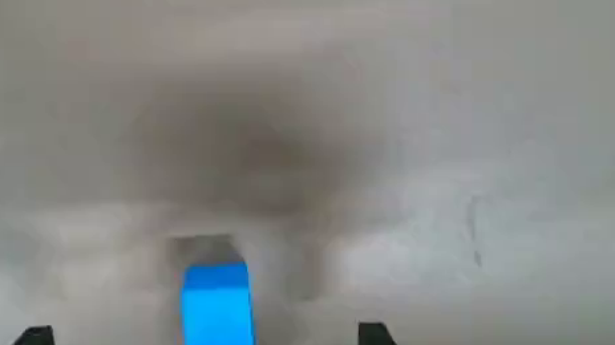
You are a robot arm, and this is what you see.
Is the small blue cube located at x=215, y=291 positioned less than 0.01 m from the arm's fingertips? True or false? false
